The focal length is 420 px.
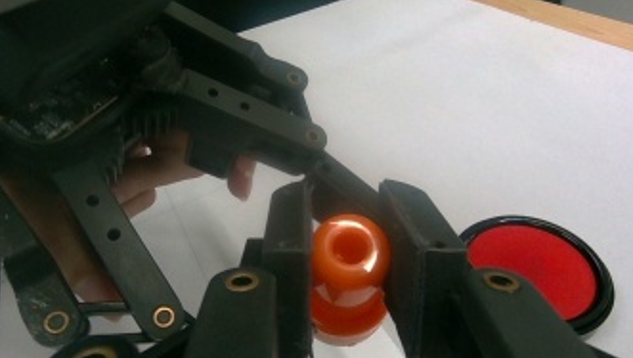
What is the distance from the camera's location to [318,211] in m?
0.142

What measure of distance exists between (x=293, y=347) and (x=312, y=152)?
73mm

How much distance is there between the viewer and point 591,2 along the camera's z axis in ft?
4.788

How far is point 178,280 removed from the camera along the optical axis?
225 mm

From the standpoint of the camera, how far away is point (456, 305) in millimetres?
70

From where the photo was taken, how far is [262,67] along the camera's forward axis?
13.9 centimetres

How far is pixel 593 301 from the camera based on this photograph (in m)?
0.178

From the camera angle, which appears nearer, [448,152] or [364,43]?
[448,152]

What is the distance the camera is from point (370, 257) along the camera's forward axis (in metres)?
0.081

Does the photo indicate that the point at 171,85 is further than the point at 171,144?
No

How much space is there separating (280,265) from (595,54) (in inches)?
15.68

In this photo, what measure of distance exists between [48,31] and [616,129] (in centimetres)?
32.5

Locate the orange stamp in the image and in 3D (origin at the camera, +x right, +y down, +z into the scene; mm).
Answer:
(347, 274), at (6, 19, 81)

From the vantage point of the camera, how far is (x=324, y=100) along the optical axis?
0.352 metres

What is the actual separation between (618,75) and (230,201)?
316 millimetres

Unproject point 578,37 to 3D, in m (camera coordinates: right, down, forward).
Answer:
(0.240, -0.129, 0.386)

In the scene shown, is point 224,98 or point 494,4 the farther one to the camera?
point 494,4

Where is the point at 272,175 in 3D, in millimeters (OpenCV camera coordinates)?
(-30, -2, 286)
